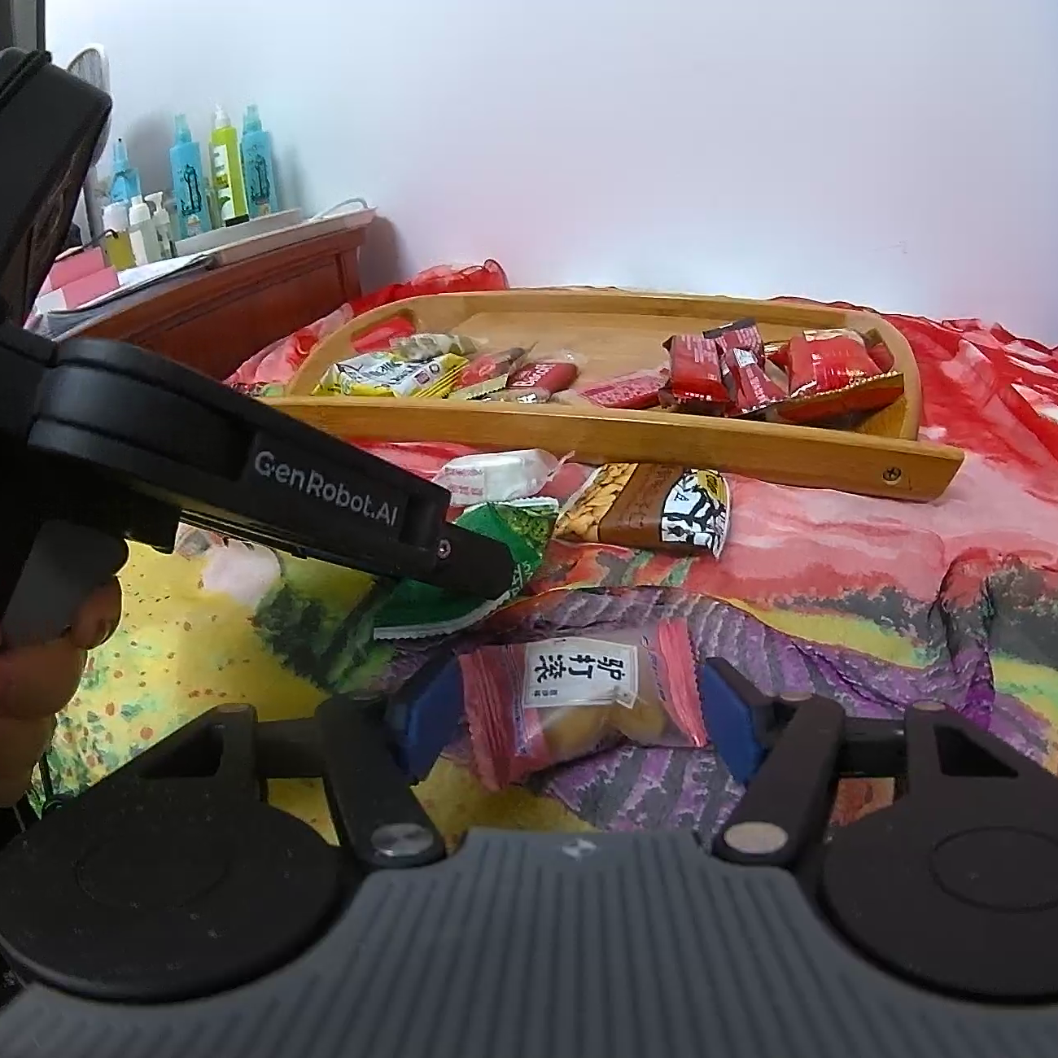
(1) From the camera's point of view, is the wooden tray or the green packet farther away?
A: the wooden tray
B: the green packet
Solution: A
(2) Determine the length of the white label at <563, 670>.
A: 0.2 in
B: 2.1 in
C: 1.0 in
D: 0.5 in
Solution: C
